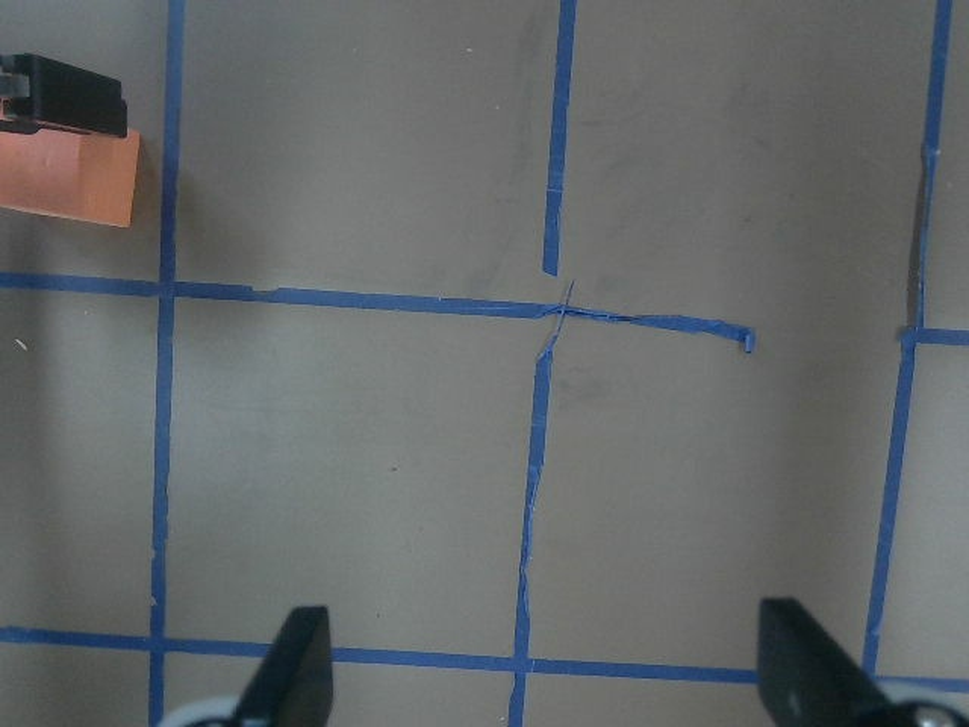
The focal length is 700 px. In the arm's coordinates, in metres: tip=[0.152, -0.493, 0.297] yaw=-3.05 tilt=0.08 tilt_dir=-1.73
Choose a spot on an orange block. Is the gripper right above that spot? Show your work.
Orange block: pixel (55, 173)
Where the gripper would land: (502, 442)
Error right in the image ~ -0.241 m
Error up in the image ~ 0.164 m
Image right, in the arm's axes = (cos(yaw), sin(yaw)) = (cos(-3.05), sin(-3.05)) = (-0.996, -0.091)
Image up, in the arm's axes = (-sin(yaw), cos(yaw)) = (0.091, -0.996)
Move = error right * image right + error up * image up = -0.241 * (-0.996, -0.091) + 0.164 * (0.091, -0.996) = (0.255, -0.141) m
Goal = tip + move = (0.152, -0.493) + (0.255, -0.141) = (0.407, -0.634) m
Length of the move = sqrt(0.255**2 + (-0.141)**2) = 0.291 m
Lined up (within 0.02 m)? 0.291 >= 0.02, so no
